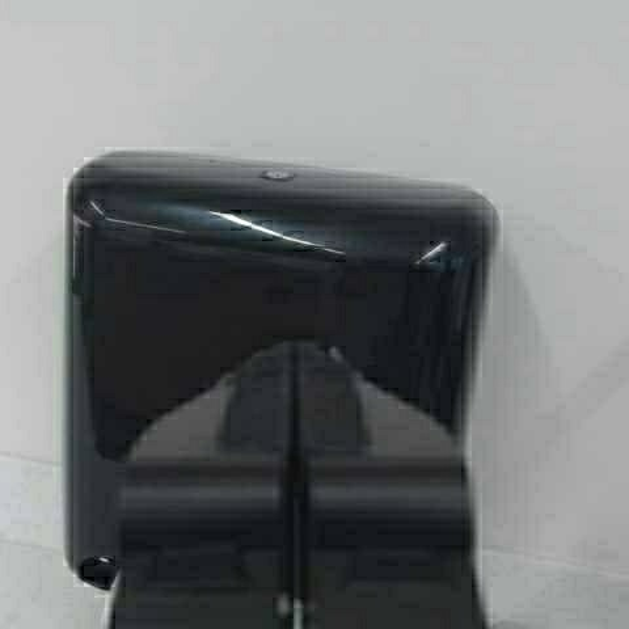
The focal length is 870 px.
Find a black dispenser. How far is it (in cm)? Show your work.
Location: (278, 261)
Opposite edges: (66, 390), (467, 390)
Span in pixels = 467 - 66 = 401 px
Actual span ~ 29.2 cm
Depth = focal length * actual span / span in pixels = 870 * 29.2 / 401 = 63.4 cm
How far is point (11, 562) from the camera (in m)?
0.848
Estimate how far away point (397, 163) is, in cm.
69.5
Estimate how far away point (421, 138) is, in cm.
68.5
